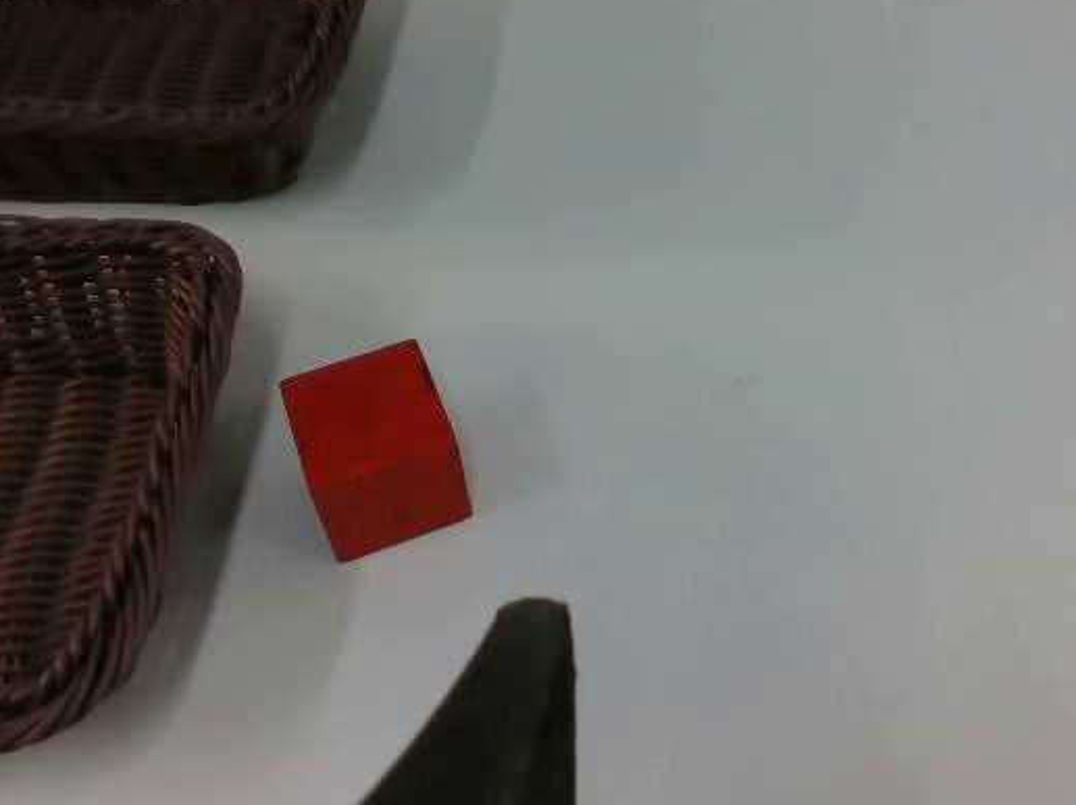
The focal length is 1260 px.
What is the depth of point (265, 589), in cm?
43.5
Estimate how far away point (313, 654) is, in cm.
41.9
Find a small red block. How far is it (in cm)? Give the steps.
Pixel: (369, 421)
Edges: (347, 360), (407, 540)
Apparent size = sqrt((407 - 347)**2 + (540 - 360)**2) = 190 px
Actual size ~ 6.6 cm
Depth = focal length * actual size / apparent size = 1260 * 6.6 / 190 = 43.8 cm
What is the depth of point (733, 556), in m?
0.435
